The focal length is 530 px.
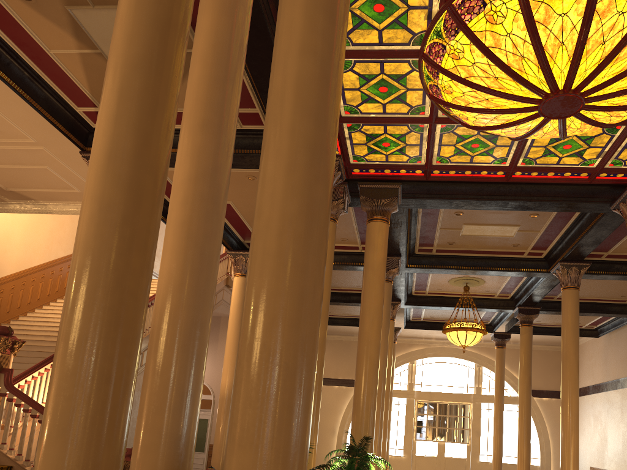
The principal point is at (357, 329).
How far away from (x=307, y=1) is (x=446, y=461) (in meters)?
22.2

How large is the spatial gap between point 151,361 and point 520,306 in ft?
43.9

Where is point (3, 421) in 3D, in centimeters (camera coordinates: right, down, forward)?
(-512, 134, 778)

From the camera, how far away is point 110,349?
2.29 metres

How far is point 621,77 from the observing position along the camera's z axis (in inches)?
200

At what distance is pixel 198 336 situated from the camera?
3.18 meters

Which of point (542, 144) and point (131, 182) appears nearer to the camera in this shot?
point (131, 182)

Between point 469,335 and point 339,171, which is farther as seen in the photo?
point 469,335

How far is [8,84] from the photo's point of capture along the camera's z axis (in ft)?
20.6

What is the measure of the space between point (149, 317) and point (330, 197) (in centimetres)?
1049

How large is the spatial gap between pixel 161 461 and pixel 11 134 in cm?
778

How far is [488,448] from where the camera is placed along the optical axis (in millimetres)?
22966

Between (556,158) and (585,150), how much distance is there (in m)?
0.41

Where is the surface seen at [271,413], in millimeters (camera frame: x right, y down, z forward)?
(-332, 335, 2135)

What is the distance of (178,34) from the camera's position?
2.65 metres

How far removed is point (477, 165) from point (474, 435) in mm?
16931

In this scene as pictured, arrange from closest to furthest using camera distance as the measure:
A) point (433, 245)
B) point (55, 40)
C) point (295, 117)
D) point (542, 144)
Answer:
point (295, 117) < point (55, 40) < point (542, 144) < point (433, 245)

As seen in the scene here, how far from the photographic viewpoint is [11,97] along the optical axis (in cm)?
728

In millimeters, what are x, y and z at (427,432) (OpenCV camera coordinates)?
(3225, 4515, 23286)

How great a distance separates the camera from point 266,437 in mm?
2117

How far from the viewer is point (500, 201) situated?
28.0 feet

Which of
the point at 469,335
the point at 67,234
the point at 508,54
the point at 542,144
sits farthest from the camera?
the point at 67,234

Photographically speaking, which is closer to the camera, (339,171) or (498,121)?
(498,121)
